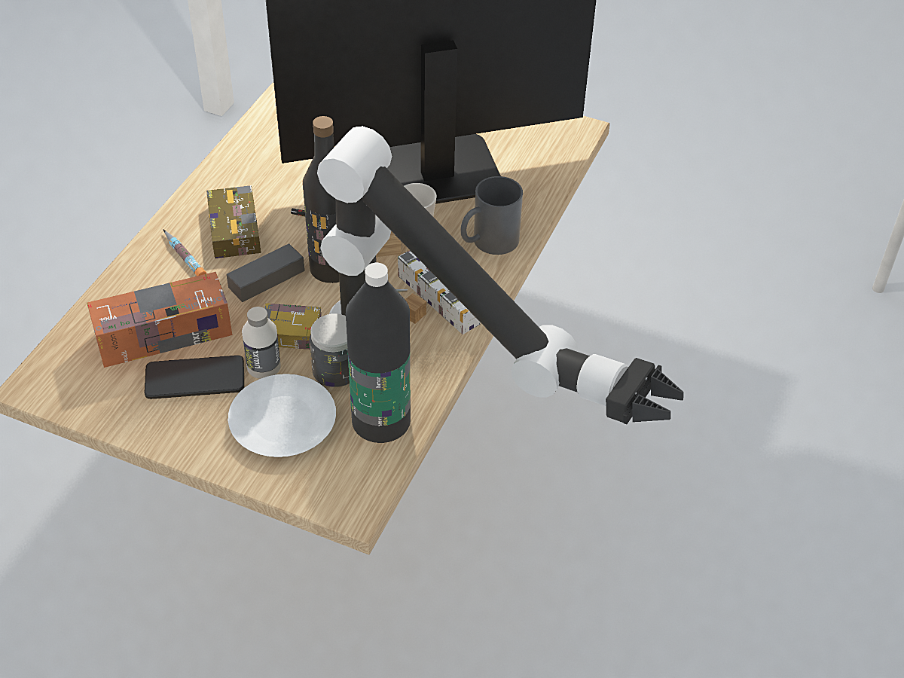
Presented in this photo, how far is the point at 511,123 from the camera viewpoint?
2.311 metres

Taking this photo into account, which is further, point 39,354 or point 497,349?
point 497,349

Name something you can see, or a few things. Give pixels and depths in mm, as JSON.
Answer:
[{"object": "box", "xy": [435, 292], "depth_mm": 2087}, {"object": "phone", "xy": [194, 377], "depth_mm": 1997}]

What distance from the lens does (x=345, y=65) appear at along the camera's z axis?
2130 millimetres

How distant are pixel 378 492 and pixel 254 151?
0.804 meters

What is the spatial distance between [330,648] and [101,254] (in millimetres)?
1218

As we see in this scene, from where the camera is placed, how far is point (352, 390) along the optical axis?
6.145 ft

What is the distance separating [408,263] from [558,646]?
807 millimetres

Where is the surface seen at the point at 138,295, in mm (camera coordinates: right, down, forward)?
(-486, -67, 2023)

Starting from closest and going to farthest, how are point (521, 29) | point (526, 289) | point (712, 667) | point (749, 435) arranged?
point (521, 29) < point (712, 667) < point (749, 435) < point (526, 289)

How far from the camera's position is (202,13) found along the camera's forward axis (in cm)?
327.0

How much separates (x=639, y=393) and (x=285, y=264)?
0.632 meters

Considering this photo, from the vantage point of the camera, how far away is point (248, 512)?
2624mm

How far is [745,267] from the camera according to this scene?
3140 millimetres

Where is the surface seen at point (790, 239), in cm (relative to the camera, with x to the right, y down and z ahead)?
(83.3, -24.6, 321.1)

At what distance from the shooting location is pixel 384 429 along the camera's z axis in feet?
6.246

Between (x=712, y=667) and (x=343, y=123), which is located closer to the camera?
(x=343, y=123)

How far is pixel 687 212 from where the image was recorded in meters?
3.273
